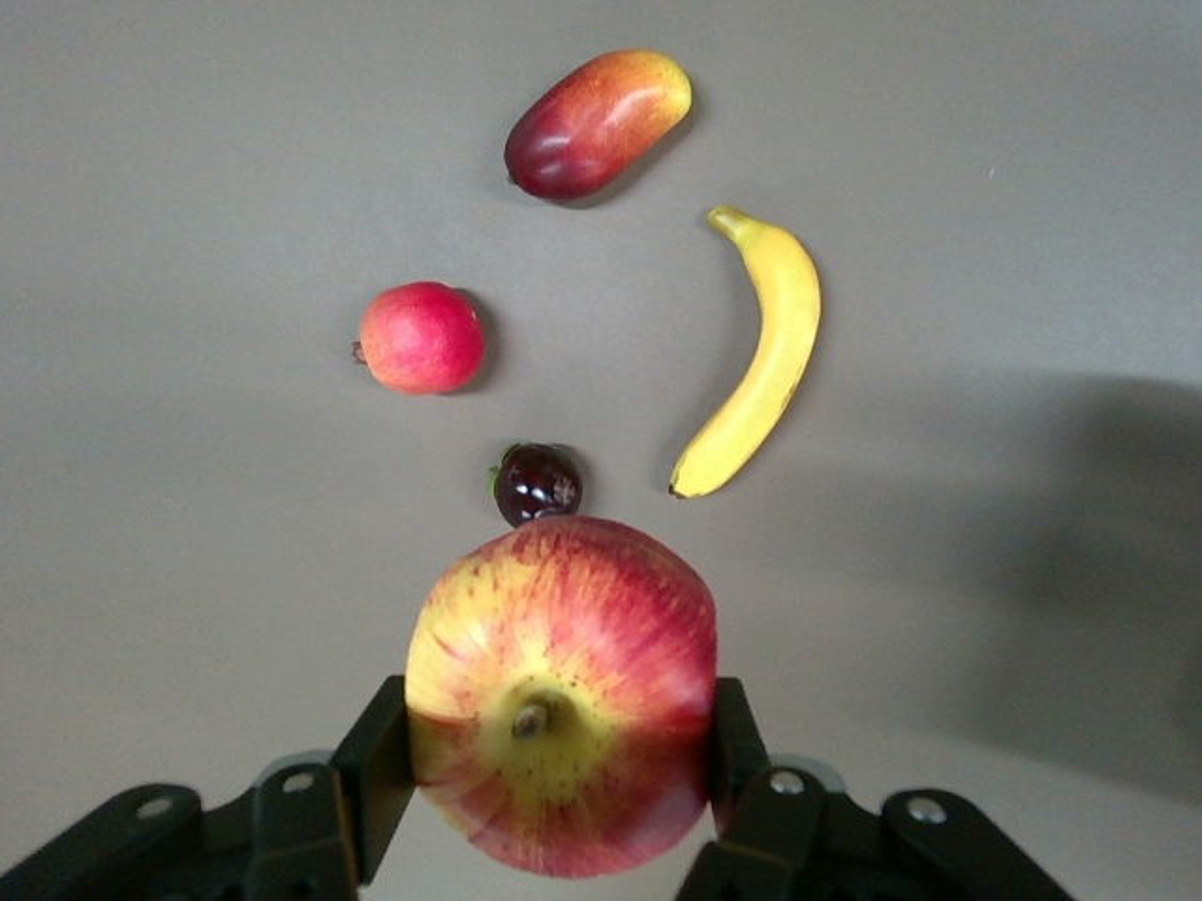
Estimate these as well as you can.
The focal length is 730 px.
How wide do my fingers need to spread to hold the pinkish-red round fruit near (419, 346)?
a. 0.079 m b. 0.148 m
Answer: a.
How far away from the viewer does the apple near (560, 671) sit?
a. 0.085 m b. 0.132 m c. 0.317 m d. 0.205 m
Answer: b.
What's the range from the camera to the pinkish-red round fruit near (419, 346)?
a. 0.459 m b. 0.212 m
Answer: a.
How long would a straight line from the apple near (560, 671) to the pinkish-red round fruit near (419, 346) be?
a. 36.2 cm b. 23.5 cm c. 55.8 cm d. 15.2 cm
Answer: a.
